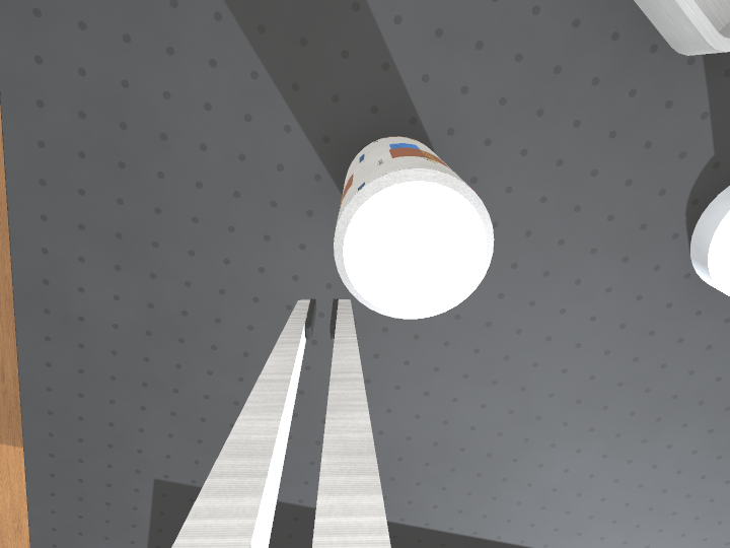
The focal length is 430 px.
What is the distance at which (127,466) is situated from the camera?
1.264ft

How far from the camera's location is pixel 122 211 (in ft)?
0.96

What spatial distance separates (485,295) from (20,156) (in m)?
0.33

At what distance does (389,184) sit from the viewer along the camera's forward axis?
163mm

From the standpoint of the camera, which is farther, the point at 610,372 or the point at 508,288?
the point at 610,372

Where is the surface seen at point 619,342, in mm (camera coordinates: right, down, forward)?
(199, 53, 334)

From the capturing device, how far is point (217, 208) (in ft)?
0.95

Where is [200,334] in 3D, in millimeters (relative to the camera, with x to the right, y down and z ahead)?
(-127, 46, 330)

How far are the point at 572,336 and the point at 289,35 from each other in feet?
0.95

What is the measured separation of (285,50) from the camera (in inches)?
9.95

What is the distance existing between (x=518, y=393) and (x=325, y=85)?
276 mm

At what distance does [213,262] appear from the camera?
0.31 m

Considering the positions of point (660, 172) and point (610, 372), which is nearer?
point (660, 172)

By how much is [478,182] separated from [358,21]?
0.397ft

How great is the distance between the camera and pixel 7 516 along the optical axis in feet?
5.71

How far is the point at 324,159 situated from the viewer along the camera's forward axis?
0.28 metres
